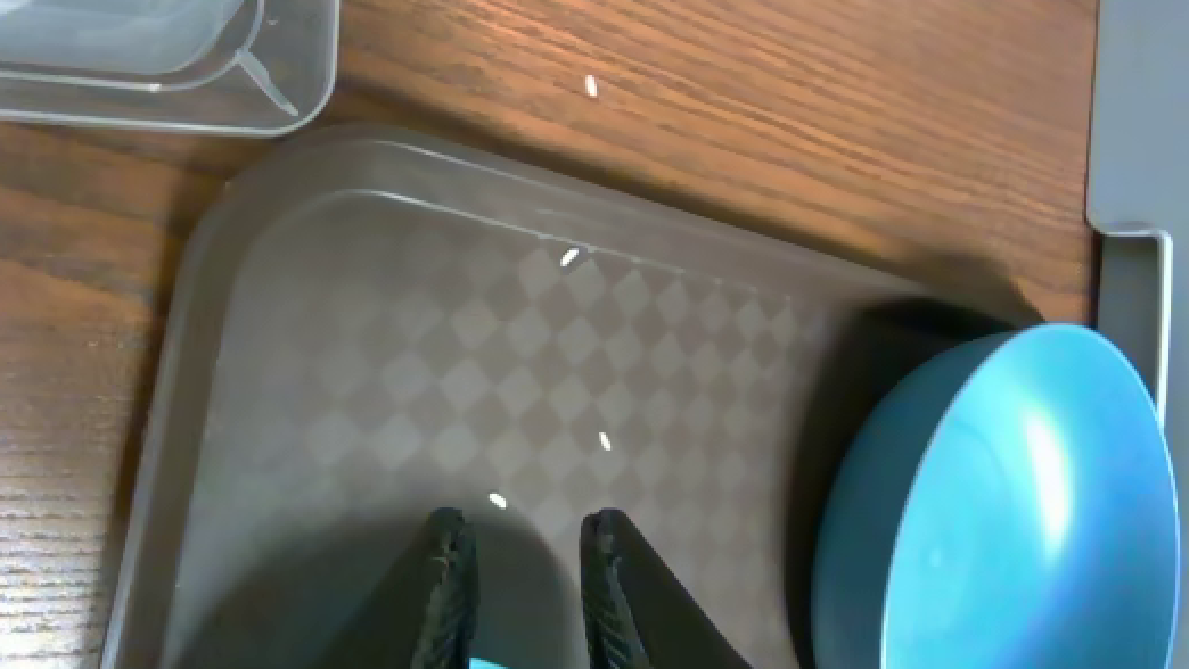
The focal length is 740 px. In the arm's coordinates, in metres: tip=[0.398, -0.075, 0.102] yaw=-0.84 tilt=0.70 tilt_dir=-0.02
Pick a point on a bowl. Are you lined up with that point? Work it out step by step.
Bowl: pixel (996, 588)
Where the gripper would land if it went straight down: (309, 427)
Gap right in the picture: about 0.305 m
Gap up in the picture: about -0.092 m
Picture right, in the arm's axes = (cos(yaw), sin(yaw)) = (cos(-0.84), sin(-0.84)) = (0.667, -0.745)
Picture up, in the arm's axes = (-sin(yaw), cos(yaw)) = (0.745, 0.667)
Move = gap right * picture right + gap up * picture up = 0.305 * (0.667, -0.745) + (-0.092) * (0.745, 0.667) = (0.135, -0.289) m
Target = tip + move = (0.398, -0.075) + (0.135, -0.289) = (0.533, -0.364) m
Distance to move = sqrt(0.135^2 + (-0.289)^2) = 0.319 m
Lined up (within 0.02 m)? 0.319 >= 0.02, so no
